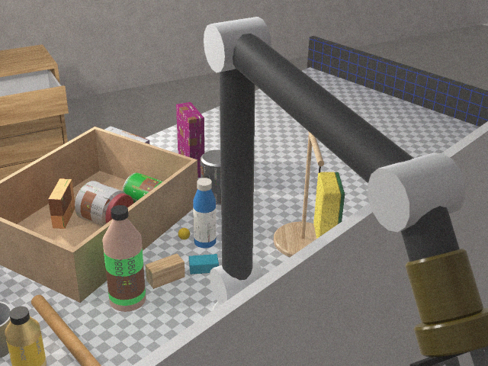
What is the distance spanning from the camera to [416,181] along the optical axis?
2.276ft

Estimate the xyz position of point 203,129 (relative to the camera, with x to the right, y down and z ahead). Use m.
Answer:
(-0.097, -0.128, 1.630)

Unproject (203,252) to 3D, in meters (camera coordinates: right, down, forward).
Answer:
(-0.084, 0.147, 1.440)

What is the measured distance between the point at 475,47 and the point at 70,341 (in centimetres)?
439.4

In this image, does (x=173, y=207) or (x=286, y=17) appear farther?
(x=286, y=17)

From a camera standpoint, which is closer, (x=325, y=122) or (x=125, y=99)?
(x=325, y=122)

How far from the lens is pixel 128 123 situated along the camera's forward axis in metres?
3.791

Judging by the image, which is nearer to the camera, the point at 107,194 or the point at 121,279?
the point at 121,279

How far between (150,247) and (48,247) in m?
0.245

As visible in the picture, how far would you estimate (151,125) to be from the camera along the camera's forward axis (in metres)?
3.780

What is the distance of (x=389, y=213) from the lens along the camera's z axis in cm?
71.9

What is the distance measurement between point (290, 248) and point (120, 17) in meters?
2.864

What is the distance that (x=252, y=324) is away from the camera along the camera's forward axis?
0.975m

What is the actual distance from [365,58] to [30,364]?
1435 millimetres

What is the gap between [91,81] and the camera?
4.058 m

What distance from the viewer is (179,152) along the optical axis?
173.2 centimetres

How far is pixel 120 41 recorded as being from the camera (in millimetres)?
4023
